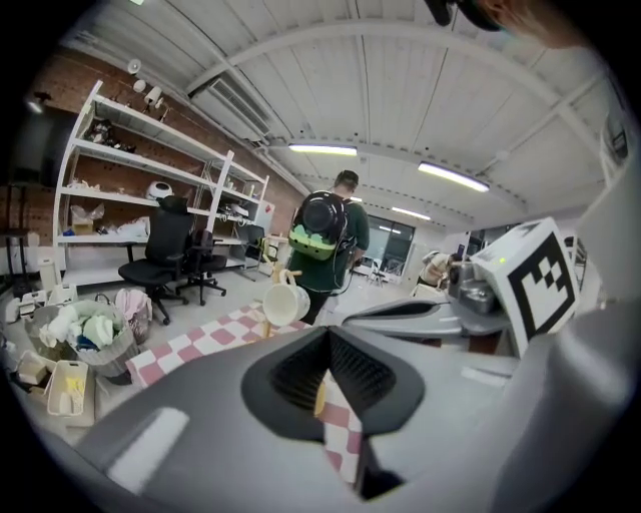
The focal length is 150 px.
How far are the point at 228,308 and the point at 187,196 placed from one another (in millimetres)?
1858

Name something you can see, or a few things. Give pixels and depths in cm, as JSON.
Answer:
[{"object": "cup", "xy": [280, 300], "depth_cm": 34.3}]

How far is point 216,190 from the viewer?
5.846 feet

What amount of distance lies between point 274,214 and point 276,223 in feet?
0.98

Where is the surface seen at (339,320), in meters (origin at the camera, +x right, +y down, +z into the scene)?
(0.239, 0.944, 2.076)

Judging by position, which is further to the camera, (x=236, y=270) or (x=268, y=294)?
(x=236, y=270)

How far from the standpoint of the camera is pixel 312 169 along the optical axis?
3771mm

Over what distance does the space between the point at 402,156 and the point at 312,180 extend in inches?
110.38

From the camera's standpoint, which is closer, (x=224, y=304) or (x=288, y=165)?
(x=224, y=304)

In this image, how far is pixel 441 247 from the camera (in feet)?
14.74

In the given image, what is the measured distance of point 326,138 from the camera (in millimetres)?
2304

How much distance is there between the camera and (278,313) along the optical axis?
33.6 cm

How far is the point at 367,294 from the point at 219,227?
11.619ft

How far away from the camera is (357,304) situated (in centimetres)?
280.7

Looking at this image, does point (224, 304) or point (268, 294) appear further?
point (224, 304)

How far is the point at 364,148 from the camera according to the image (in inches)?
83.73

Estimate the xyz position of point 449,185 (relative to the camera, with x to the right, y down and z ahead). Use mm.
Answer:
(2524, -1380, 2333)

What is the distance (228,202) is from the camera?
254.5cm
